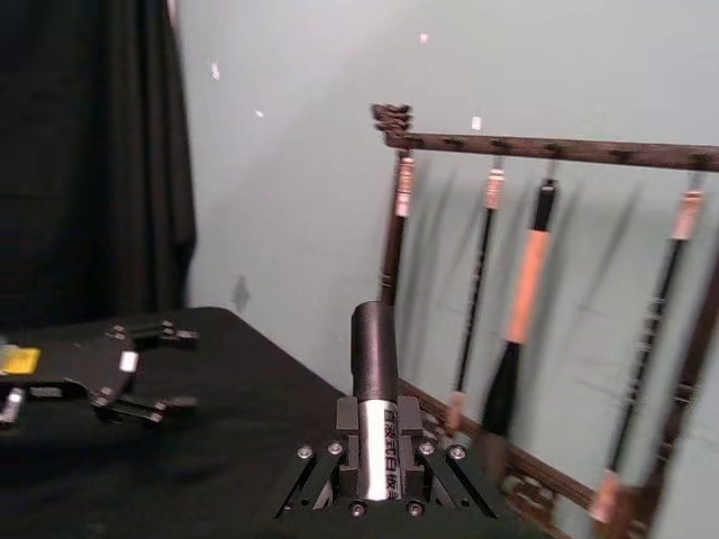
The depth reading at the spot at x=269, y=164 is 28.1 in.
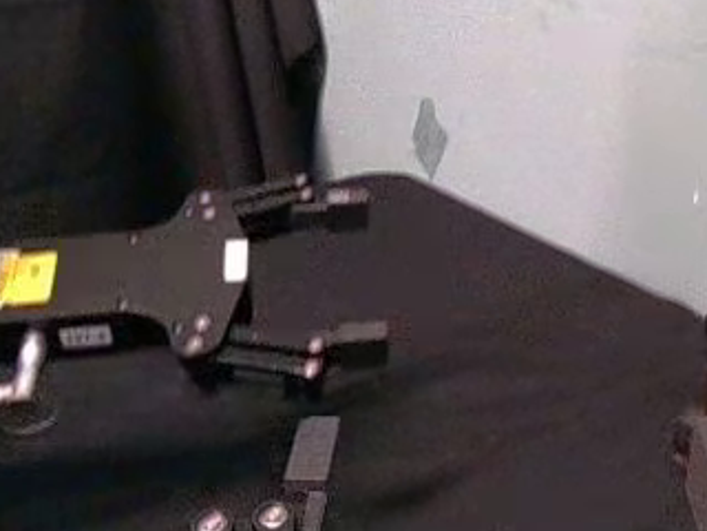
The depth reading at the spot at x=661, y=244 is 21.0 in.
